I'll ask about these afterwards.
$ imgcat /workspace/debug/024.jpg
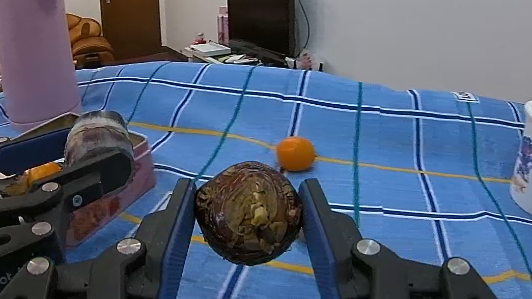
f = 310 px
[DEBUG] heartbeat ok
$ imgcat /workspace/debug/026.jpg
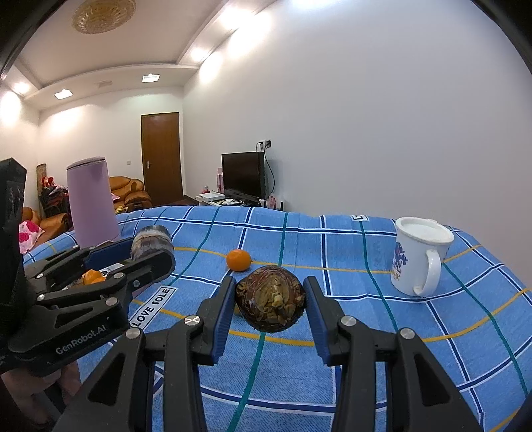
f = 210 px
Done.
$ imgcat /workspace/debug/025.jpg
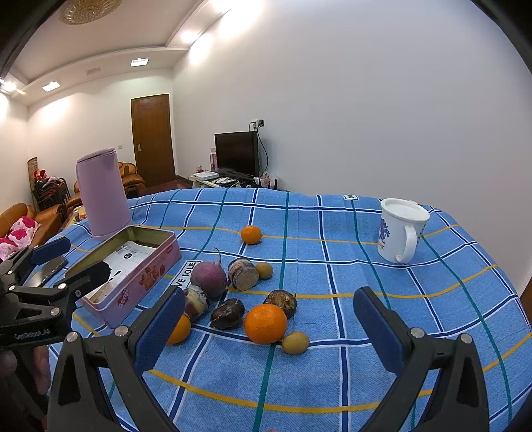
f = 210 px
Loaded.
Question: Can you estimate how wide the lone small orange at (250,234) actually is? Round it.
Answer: 0.04 metres

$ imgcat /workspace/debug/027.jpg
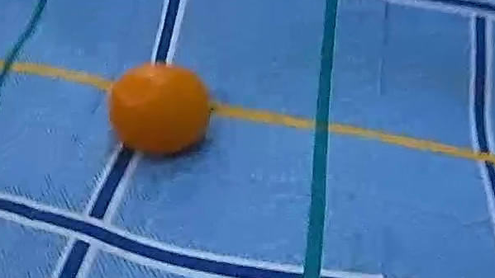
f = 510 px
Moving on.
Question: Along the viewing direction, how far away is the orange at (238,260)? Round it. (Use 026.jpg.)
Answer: Roughly 0.32 metres.

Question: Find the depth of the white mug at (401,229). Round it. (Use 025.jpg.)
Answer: Approximately 0.29 metres.

